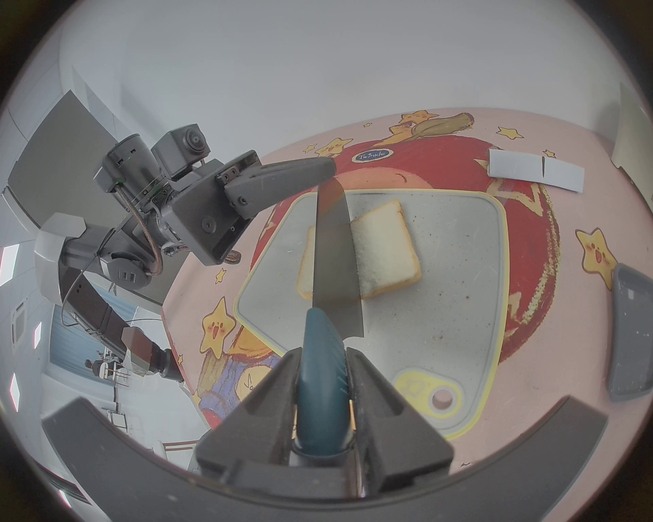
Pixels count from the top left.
What's the camera depth reading for the pale cutting board at 449,285, in inches? 4.3 inches from the camera.
Estimate the distance between the camera and the spot at pixel 287,103. Give it in inches. Somewhere near 13.6 inches.
What's the depth of the spot at pixel 367,351 in this frame, in inches? 4.5 inches, roughly.
So is the spot at pixel 365,184 further from the camera than 10 inches, would you say? True or false? false
Estimate how far from the lens the spot at pixel 440,352 is. Give it in inches. The depth is 3.7 inches.
Depth to the spot at pixel 312,163, please. Give it in inches. Close to 3.9 inches.
